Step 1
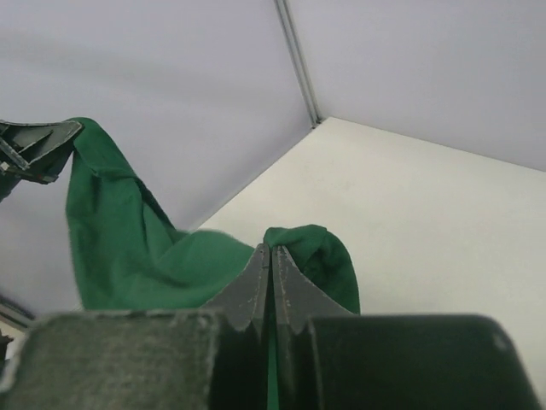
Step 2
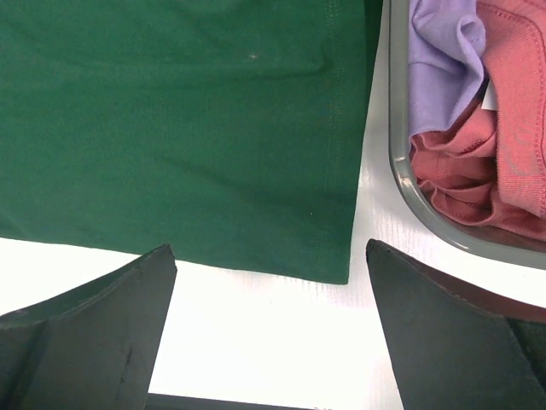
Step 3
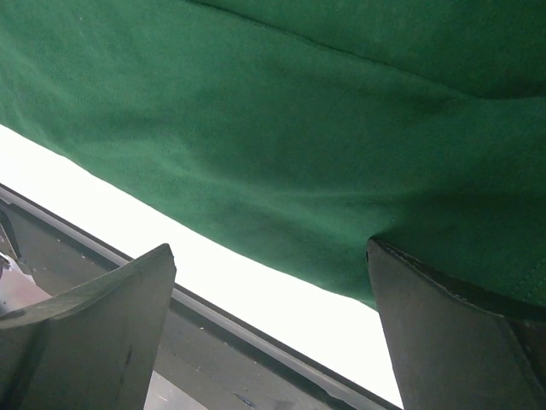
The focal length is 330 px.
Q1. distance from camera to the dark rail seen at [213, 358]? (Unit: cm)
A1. 28.6cm

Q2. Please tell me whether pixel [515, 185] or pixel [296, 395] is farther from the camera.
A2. pixel [296, 395]

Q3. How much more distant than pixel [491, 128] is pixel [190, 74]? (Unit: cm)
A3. 4.7cm

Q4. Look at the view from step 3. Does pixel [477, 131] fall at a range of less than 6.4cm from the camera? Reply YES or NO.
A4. NO

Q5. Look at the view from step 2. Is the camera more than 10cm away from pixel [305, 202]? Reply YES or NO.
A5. YES

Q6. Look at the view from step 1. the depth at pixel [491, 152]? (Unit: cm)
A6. 76.6cm

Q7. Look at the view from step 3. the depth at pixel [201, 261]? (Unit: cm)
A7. 23.1cm

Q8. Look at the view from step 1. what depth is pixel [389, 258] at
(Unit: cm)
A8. 67.3cm

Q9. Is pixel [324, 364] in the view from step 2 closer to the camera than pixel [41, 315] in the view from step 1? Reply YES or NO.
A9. YES

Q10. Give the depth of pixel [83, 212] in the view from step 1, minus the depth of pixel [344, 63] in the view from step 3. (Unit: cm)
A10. 25.3cm

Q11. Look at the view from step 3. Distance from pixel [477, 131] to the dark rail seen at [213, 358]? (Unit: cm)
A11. 26.2cm

